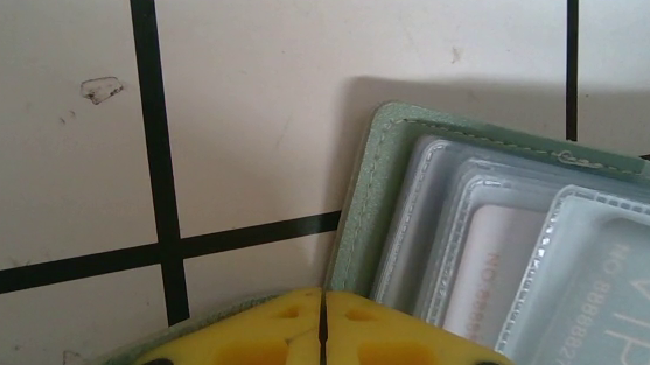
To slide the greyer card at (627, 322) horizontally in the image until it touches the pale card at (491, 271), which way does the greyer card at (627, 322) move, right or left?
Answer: Left.
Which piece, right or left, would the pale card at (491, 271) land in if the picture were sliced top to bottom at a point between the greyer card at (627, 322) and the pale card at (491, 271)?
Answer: Left.
